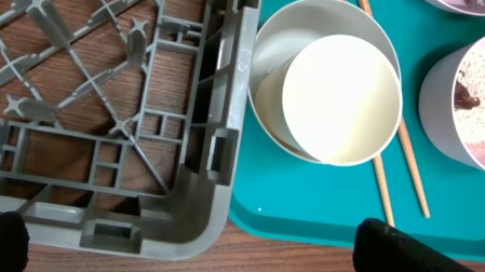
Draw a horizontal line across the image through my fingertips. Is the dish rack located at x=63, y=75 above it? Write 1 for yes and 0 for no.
1.
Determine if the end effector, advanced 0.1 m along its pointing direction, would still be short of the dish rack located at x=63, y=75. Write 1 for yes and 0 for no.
1
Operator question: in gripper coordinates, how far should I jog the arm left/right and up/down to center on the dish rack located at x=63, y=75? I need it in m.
Left 0.096 m, down 0.021 m.
